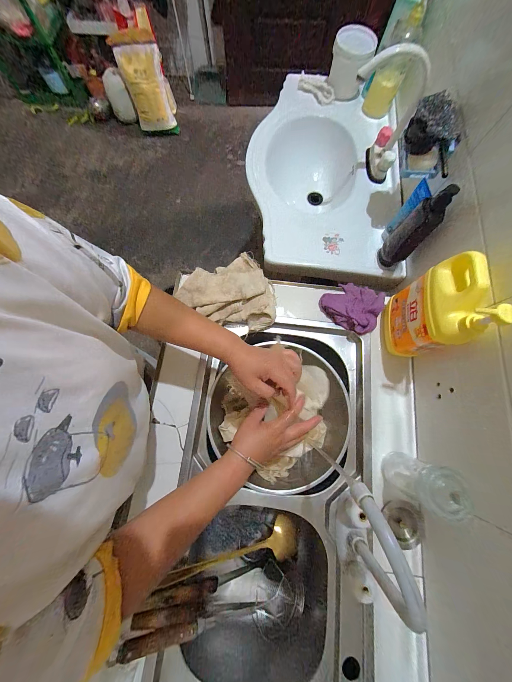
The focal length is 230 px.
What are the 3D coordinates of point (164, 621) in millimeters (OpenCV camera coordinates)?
(-157, 484, 396)

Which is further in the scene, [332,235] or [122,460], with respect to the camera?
[332,235]

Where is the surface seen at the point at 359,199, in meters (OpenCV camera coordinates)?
(0.319, -0.438, 0.711)

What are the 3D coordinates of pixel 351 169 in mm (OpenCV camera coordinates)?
(313, -565, 755)

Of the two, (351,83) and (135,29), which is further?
(135,29)

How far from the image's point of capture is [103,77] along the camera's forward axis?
1.654 m

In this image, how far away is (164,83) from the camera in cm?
159.0

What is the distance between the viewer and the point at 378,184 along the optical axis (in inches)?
27.96

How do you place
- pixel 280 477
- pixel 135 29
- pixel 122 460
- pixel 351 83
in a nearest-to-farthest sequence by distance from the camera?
1. pixel 122 460
2. pixel 280 477
3. pixel 351 83
4. pixel 135 29

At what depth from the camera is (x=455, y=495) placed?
349 millimetres

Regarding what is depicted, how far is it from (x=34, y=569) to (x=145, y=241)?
1898 mm

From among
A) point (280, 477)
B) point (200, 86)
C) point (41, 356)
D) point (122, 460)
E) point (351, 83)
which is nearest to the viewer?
point (41, 356)

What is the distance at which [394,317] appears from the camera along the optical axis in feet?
1.685

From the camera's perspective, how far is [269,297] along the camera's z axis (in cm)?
58.3

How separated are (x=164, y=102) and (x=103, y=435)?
7.756 ft

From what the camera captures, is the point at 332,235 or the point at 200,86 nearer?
the point at 332,235

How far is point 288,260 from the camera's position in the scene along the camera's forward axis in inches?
25.07

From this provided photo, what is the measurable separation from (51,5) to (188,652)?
10.296ft

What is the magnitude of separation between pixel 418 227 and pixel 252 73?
2.050 m

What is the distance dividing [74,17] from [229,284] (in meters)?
2.508

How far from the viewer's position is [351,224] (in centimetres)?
66.6

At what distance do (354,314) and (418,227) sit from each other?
23.7cm

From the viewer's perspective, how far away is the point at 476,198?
0.507 metres
